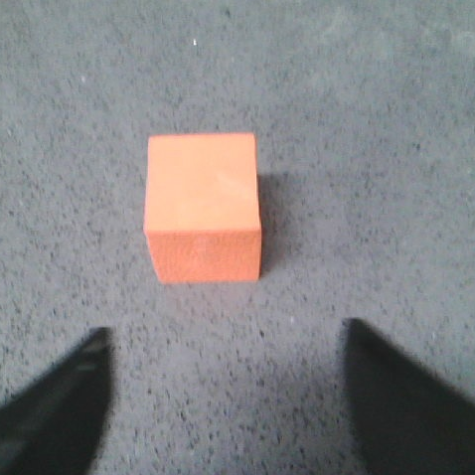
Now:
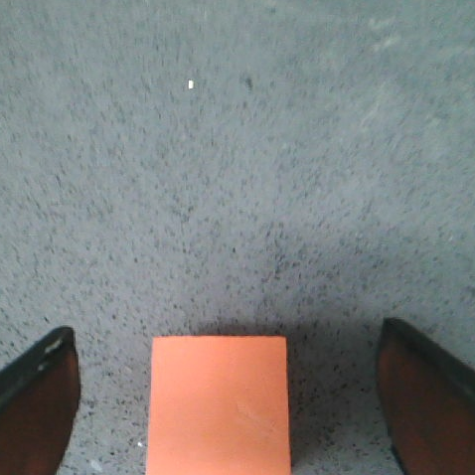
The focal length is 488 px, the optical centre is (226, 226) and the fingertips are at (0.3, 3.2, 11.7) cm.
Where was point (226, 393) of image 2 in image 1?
[207, 168]
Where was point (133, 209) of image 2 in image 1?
[132, 100]
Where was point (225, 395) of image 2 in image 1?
[206, 170]
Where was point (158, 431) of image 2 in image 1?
[153, 194]
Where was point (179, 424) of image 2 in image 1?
[170, 189]
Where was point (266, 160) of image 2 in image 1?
[243, 64]
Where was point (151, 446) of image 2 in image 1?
[148, 203]
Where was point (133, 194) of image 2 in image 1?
[132, 90]
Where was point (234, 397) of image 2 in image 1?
[213, 171]
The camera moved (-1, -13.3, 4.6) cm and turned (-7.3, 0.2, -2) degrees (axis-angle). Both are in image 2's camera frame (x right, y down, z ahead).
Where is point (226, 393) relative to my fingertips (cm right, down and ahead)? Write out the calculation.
Match in image 1: (207, 168)
Lens distortion: small
Corrected for the turn = (207, 168) rotated by (7.3, -0.2, 2) degrees = (208, 103)
Parallax in y = 103 − 393 = -290 px
Pixels from centre = 103 − 226 = -123 px
Depth = (focal length × move down − pixels from centre × move ahead) / parallax = (488 × (-13.3) − (-123) × 4.6) / (-290) = (-6490.4 − (-565.8)) / (-290) = -5924.6 / (-290) = 20.4 cm
Right of the camera = (x − centre x) × depth / focal length = (226 − 226) × 20.4 / 488 = 0.0 cm
Down from the camera = (y − centre y) × depth / focal length = (393 − 226) × 20.4 / 488 = 7.0 cm
Offset = (right, down, depth) − fingertips = (0.0, 7.0, 20.4) − (0.3, 3.2, 11.7) = (-0.3, 3.8, 8.7) cm
Between the fingers? no
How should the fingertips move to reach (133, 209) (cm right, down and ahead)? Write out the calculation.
Match in image 1: (132, 100)
Lens distortion: small
Corrected for the turn = (132, 100) rotated by (7.3, -0.2, 2) degrees = (132, 27)
Parallax in y = 27 − 209 = -182 px
Pixels from centre = 27 − 226 = -199 px
Depth = (focal length × move down − pixels from centre × move ahead) / parallax = (488 × (-13.3) − (-199) × 4.6) / (-182) = (-6490.4 − (-915.4)) / (-182) = -5575 / (-182) = 30.6 cm
Right of the camera = (x − centre x) × depth / focal length = (133 − 226) × 30.6 / 488 = -5.8 cm
Down from the camera = (y − centre y) × depth / focal length = (209 − 226) × 30.6 / 488 = -1.1 cm
Offset = (right, down, depth) − fingertips = (-5.8, -1.1, 30.6) − (0.3, 3.2, 11.7) = (-6.1, -4.3, 18.9) cm
Between the fingers? no
